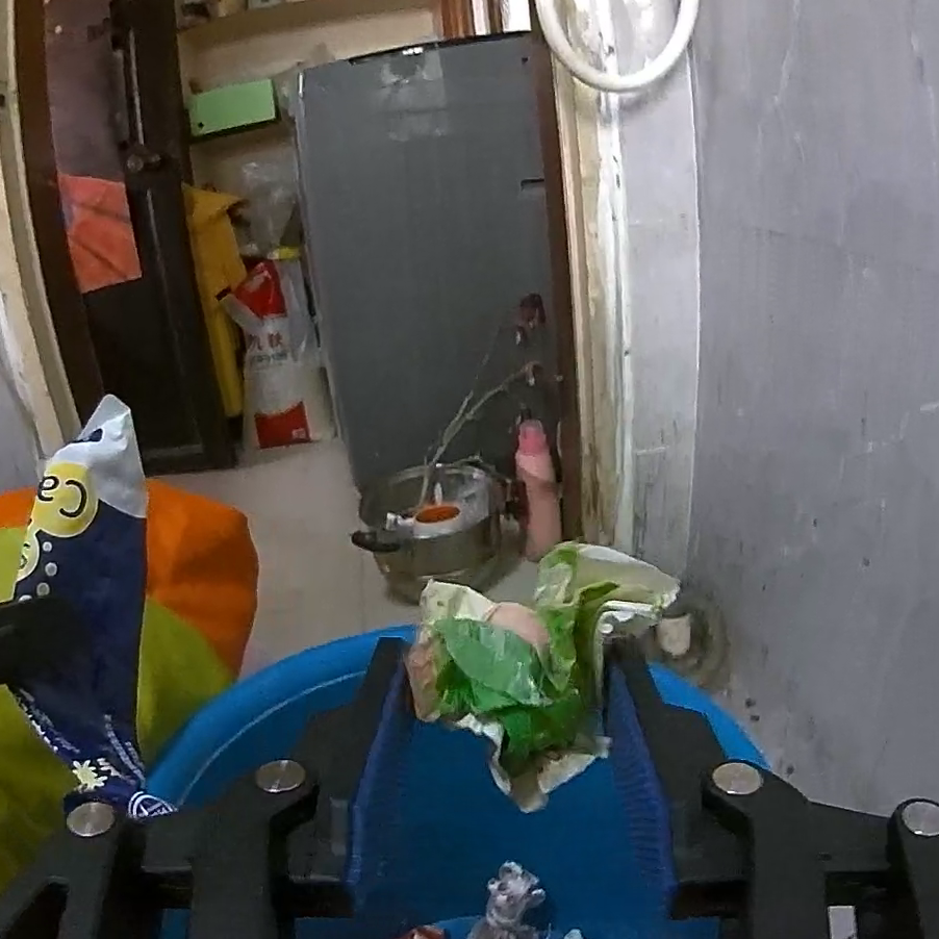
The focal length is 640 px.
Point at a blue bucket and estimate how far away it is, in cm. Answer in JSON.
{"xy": [460, 836], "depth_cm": 37.7}
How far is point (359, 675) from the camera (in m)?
0.319
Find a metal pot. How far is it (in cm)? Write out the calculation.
Pixel: (460, 550)
Endpoints: (355, 533), (502, 533)
Size in pixels = 502 - 355 = 147 px
Real size ≈ 23.0 cm
Depth = focal length * real size / size in pixels = 640 * 23.0 / 147 = 100.1 cm
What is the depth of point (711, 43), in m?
0.545
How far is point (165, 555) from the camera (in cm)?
30.3
